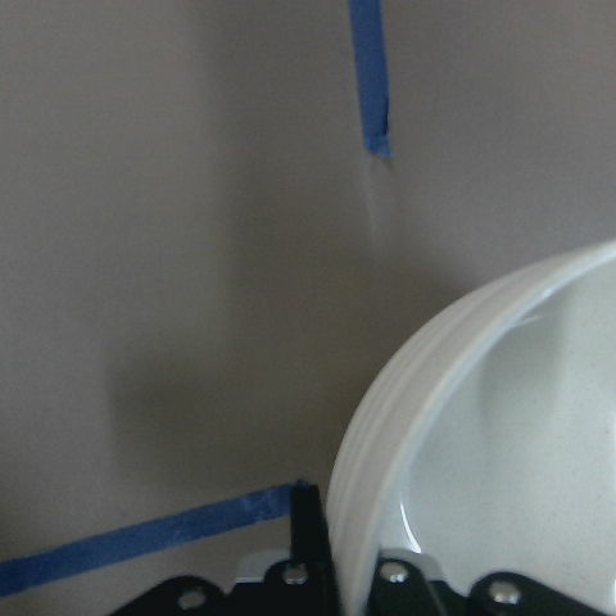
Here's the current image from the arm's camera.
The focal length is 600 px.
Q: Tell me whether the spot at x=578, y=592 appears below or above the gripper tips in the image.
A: below
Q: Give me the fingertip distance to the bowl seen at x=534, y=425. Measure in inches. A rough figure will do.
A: 3
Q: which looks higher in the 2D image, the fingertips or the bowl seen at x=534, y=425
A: the bowl seen at x=534, y=425
